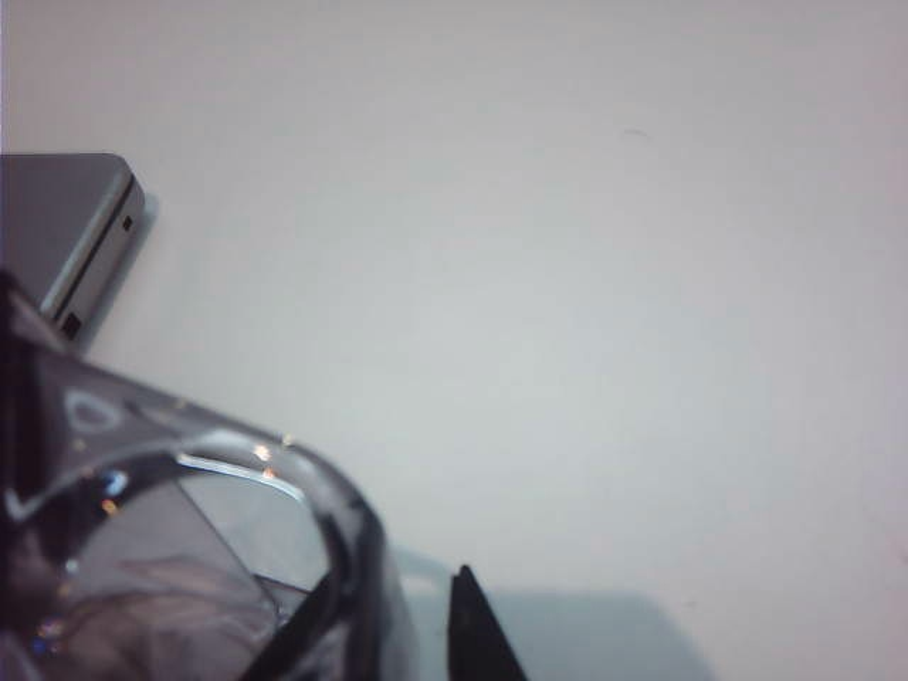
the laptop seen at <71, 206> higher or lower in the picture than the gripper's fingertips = higher
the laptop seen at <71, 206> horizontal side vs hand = left
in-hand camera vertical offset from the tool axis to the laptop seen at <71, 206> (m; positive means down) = -0.01
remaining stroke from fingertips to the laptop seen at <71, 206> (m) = 0.13
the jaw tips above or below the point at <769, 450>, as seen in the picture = below
